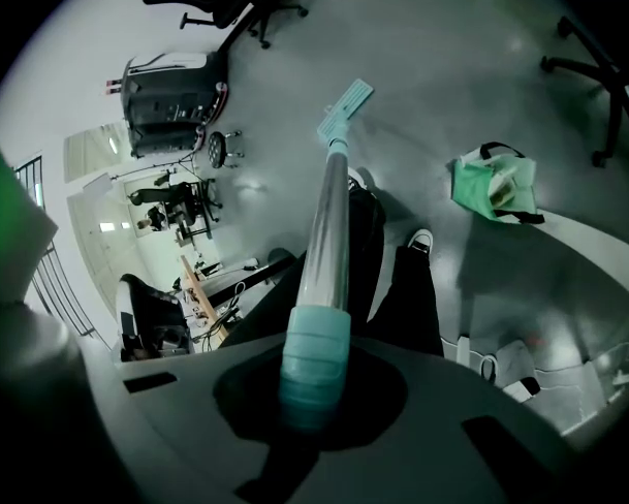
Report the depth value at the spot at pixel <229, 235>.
Its depth is about 213.4 centimeters.
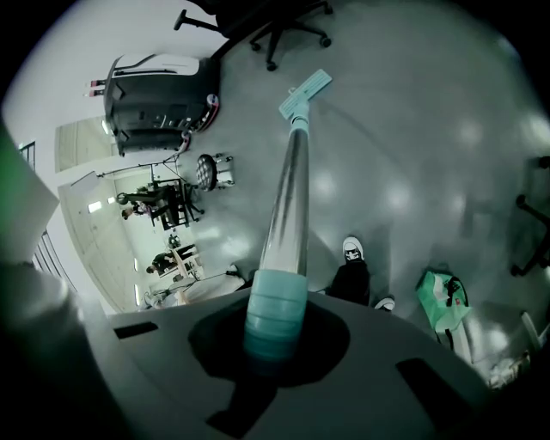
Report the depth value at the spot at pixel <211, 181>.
Its depth is about 102.2 centimeters.
